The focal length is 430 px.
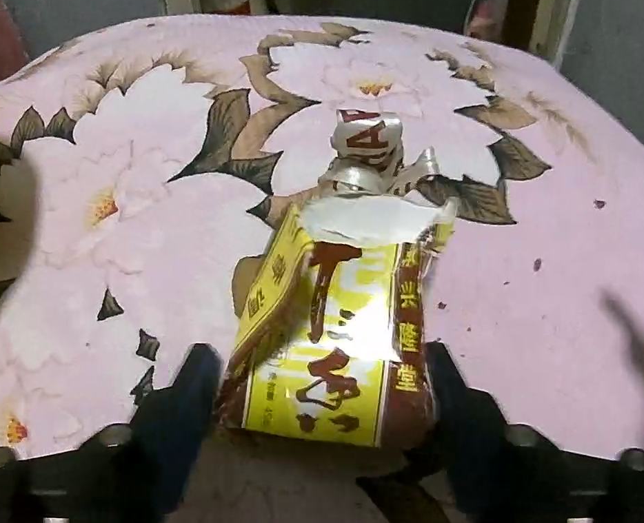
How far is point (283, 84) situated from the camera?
168 mm

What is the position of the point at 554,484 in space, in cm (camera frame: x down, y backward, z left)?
(4.1, -6.1, -4.2)

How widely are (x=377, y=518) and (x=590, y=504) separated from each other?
2.21 inches

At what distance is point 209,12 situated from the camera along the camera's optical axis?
1.243 metres

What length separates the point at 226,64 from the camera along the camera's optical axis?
172 millimetres

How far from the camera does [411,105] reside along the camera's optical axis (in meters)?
0.169

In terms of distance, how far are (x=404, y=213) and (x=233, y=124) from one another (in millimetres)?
88

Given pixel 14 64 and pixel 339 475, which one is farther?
pixel 14 64

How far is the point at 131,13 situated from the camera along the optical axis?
1.483ft

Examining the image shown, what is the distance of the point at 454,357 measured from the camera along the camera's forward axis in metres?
0.127

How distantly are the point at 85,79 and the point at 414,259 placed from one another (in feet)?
0.592

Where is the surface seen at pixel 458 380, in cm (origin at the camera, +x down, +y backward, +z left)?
(3.0, -9.9, -3.4)

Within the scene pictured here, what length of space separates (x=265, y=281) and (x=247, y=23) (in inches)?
6.65

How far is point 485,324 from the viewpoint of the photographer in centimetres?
13.2

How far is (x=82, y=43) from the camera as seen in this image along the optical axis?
0.691 ft

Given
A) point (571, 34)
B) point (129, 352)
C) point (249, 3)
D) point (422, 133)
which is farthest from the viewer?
point (249, 3)

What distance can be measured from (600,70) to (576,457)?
3.201ft

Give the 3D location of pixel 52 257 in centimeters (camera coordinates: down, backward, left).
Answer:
(-0.1, -13.5, 10.0)

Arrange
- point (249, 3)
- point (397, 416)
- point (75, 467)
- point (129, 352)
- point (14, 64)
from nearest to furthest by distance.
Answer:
point (75, 467), point (397, 416), point (129, 352), point (14, 64), point (249, 3)

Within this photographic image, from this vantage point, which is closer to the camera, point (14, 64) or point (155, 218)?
point (155, 218)

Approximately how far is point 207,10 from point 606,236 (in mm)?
1473

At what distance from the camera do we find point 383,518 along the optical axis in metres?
0.097

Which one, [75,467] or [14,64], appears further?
[14,64]
